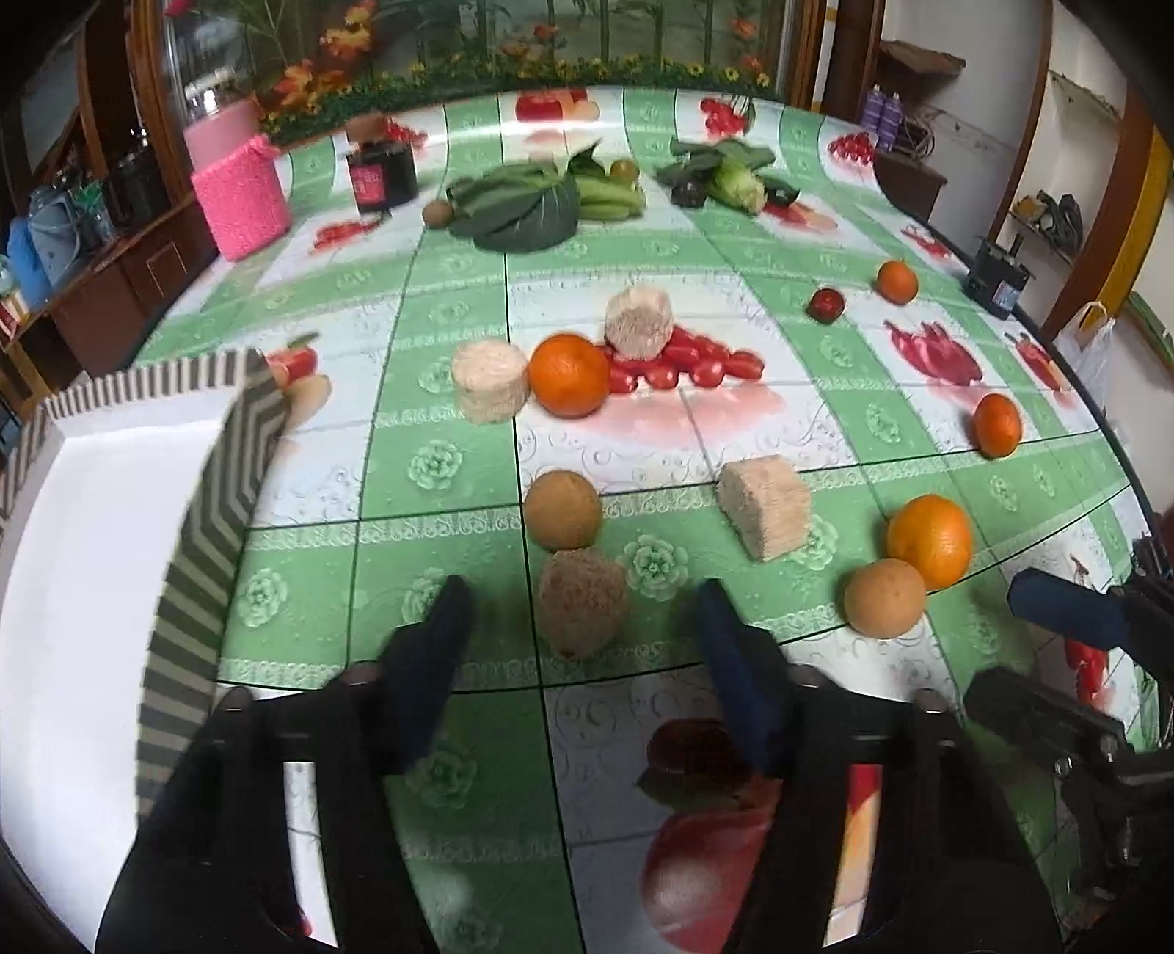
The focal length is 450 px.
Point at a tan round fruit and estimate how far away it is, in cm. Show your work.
Position in the image: (560, 508)
Edges: (522, 511), (602, 511)
Apparent span = 602 − 522 = 80 px
Physical span ≈ 2.3 cm
Depth = focal length × physical span ÷ apparent span = 450 × 2.3 ÷ 80 = 12.9 cm
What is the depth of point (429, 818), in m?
0.091
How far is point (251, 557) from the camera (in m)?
0.135
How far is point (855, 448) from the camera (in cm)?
16.7
